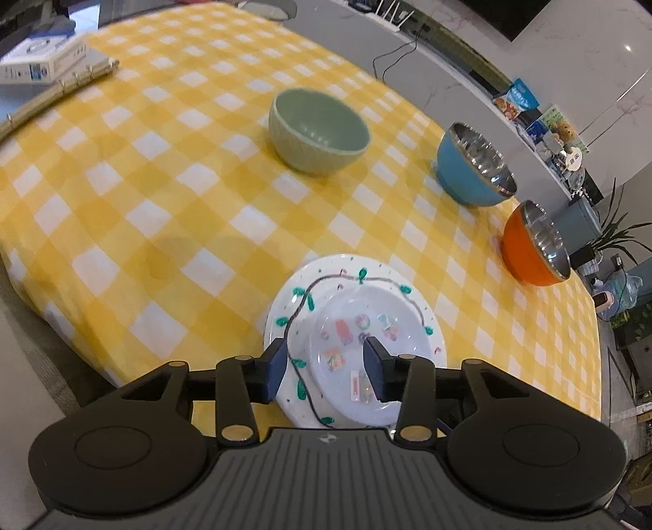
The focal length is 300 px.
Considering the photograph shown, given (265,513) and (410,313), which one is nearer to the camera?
(265,513)

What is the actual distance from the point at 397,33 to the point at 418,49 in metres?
0.150

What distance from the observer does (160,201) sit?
19.3 cm

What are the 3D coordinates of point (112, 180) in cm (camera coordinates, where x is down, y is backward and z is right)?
(-6.7, -18.0, -16.2)

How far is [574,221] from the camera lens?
1.165 meters

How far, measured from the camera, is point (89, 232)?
15.8cm

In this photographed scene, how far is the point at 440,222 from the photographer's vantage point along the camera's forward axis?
32.8 centimetres

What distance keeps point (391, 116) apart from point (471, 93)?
3.850 ft

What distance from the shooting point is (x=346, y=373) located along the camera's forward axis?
18.5 cm

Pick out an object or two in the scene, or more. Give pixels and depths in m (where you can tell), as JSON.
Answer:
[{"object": "ring binder", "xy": [61, 94]}, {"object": "blue bowl", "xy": [472, 167], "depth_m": 0.302}, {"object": "smaller white plate", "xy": [354, 321], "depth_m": 0.205}, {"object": "plant", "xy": [619, 236]}, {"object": "orange bowl", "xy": [534, 248], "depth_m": 0.301}, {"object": "green bowl", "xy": [318, 130], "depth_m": 0.275}]

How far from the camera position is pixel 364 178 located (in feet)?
0.986

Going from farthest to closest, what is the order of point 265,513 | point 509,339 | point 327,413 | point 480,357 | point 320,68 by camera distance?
point 320,68 > point 509,339 > point 480,357 > point 327,413 > point 265,513

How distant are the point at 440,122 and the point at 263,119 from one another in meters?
1.402

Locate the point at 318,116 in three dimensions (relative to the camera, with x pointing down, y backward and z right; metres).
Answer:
(-0.147, -0.267, -0.009)

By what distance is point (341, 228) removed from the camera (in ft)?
0.843

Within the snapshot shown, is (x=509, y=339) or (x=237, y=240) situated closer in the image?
(x=237, y=240)

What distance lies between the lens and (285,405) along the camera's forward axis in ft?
0.529

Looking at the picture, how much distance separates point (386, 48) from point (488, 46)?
0.572 meters
